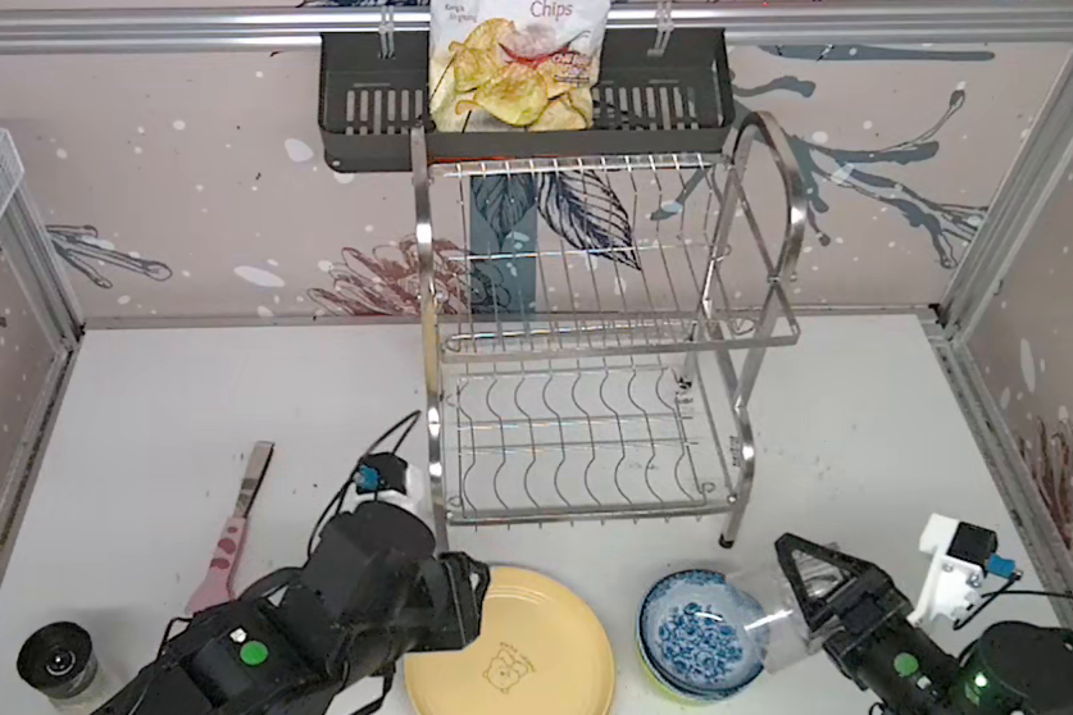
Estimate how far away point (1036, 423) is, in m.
1.112
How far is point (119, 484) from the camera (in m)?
1.064
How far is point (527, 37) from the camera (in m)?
0.877
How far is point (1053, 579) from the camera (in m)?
1.020
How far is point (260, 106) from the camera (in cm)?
102.9
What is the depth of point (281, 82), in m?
1.021
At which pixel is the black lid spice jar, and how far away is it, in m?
(58, 659), 0.812 m
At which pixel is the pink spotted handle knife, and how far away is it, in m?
(262, 451), 1.079 m
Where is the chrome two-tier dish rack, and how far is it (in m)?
(600, 361), 1.119 m
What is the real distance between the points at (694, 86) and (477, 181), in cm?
29.0
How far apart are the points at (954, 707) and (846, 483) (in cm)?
48.9
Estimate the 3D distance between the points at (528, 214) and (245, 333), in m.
0.405
